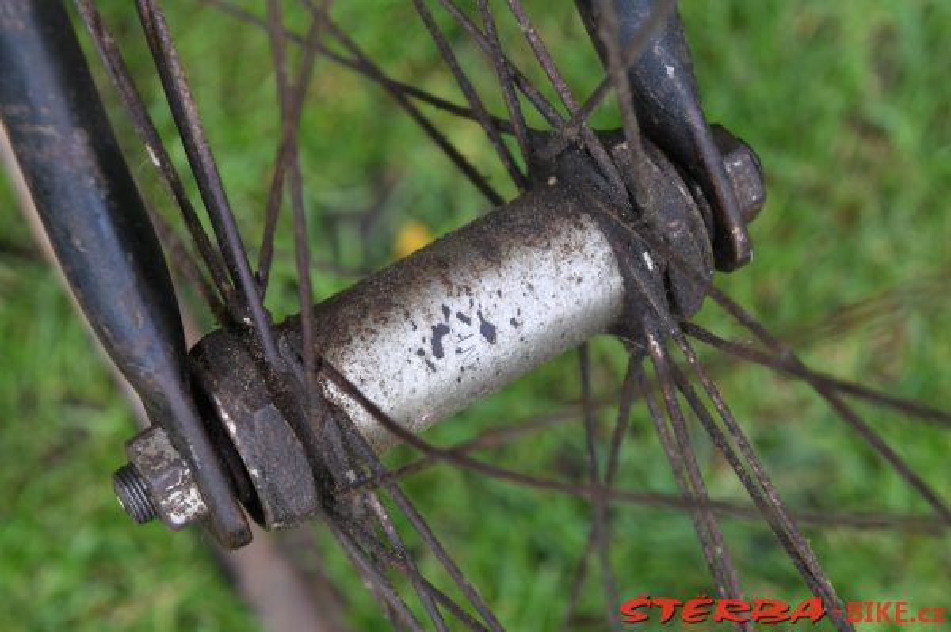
Set the gripper width for the bicycle spoke at (286,140): how wide is it?
Answer:
0.002 m, roughly.
longest dimension the hexagonal nut at (254,433)
Answer:
That's around 0.034 m.
